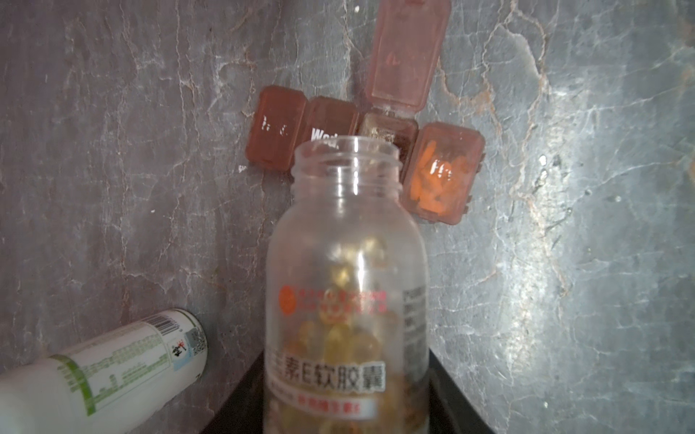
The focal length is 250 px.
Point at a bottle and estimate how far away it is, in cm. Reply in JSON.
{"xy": [346, 267], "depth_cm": 5.8}
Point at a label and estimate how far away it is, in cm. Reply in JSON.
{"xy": [105, 366], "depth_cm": 11.4}
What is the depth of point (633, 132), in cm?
10.9
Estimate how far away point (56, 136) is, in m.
0.21
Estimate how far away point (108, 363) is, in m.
0.12
